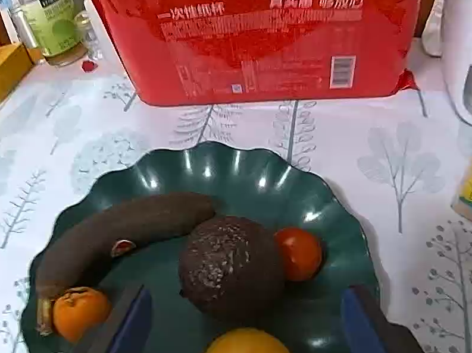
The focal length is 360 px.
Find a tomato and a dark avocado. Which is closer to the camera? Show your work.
Tomato: at (298, 252), depth ≈ 21.8 cm
Dark avocado: at (230, 267), depth ≈ 18.6 cm
Compare the depths: 18.6 < 21.8
Answer: dark avocado
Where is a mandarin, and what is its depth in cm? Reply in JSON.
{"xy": [79, 311], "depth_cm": 20.2}
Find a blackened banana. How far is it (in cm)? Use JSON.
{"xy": [121, 229], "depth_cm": 24.0}
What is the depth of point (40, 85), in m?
0.443
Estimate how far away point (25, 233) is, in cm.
28.7
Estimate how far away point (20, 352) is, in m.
0.220
